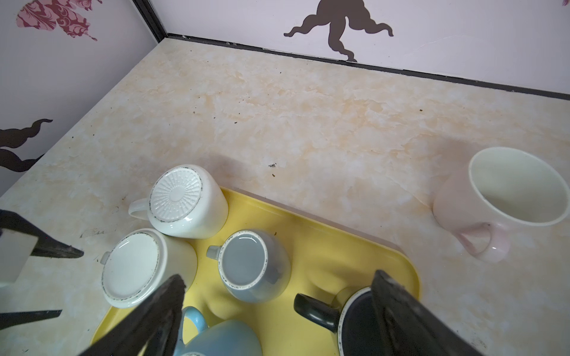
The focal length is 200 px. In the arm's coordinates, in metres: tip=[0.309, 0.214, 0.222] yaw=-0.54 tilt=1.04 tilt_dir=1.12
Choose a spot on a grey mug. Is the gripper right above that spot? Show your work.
Grey mug: pixel (246, 261)
Spot straight below the gripper: (297, 298)
Gap right in the picture: about -0.048 m
Gap up in the picture: about 0.028 m
Picture right, in the arm's axes = (cos(yaw), sin(yaw)) = (cos(-0.54), sin(-0.54)) = (0.858, -0.514)
Picture up, in the arm's axes = (-sin(yaw), cos(yaw)) = (0.514, 0.858)
Move = gap right * picture right + gap up * picture up = -0.048 * (0.858, -0.514) + 0.028 * (0.514, 0.858) = (-0.027, 0.049) m
Goal = tip + move = (0.309, 0.214) + (-0.027, 0.049) = (0.282, 0.263) m
Length of the move = sqrt((-0.027)^2 + 0.049^2) = 0.056 m
Lined up (within 0.02 m)? 0.056 >= 0.02, so no
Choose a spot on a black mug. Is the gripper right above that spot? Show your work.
Black mug: pixel (354, 323)
Spot straight below the gripper: (297, 298)
Gap right in the picture: about 0.049 m
Gap up in the picture: about -0.018 m
Picture right, in the arm's axes = (cos(yaw), sin(yaw)) = (cos(-0.54), sin(-0.54)) = (0.858, -0.514)
Picture up, in the arm's axes = (-sin(yaw), cos(yaw)) = (0.514, 0.858)
Move = gap right * picture right + gap up * picture up = 0.049 * (0.858, -0.514) + (-0.018) * (0.514, 0.858) = (0.033, -0.041) m
Goal = tip + move = (0.309, 0.214) + (0.033, -0.041) = (0.342, 0.173) m
Length of the move = sqrt(0.033^2 + (-0.041)^2) = 0.053 m
Lined up (within 0.02 m)? 0.053 >= 0.02, so no
